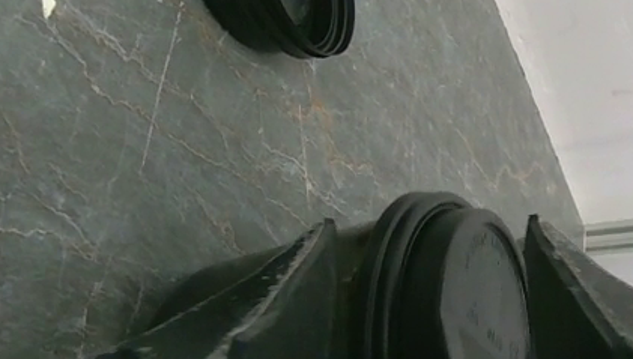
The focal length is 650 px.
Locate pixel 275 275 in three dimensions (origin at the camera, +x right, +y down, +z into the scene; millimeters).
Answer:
(-6, 16, 111)

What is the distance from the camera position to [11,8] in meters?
0.19

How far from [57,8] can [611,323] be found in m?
0.18

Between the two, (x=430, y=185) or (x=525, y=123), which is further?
(x=525, y=123)

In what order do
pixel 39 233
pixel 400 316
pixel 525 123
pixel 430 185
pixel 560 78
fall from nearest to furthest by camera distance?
pixel 400 316 → pixel 39 233 → pixel 430 185 → pixel 525 123 → pixel 560 78

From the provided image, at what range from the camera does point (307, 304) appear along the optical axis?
111mm

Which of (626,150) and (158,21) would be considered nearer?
(158,21)

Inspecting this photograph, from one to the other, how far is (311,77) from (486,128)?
234 mm

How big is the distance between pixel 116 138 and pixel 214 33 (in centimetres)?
6.4

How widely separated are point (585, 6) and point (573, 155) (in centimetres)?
19.4

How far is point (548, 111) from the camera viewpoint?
659 mm

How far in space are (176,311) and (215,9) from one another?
0.11 meters

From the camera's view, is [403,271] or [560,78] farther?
[560,78]

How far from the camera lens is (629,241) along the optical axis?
2.448ft

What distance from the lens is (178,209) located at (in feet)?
0.74

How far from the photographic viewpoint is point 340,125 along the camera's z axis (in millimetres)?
317

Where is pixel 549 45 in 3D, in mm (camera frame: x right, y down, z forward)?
(227, -131, 603)

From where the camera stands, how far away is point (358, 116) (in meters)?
0.33

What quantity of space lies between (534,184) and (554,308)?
510 mm

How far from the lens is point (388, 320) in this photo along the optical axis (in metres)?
0.14

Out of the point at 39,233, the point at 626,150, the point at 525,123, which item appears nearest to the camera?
the point at 39,233

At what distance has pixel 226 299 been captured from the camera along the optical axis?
102mm

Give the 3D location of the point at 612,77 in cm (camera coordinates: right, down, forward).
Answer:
(29.7, -10.3, 60.9)
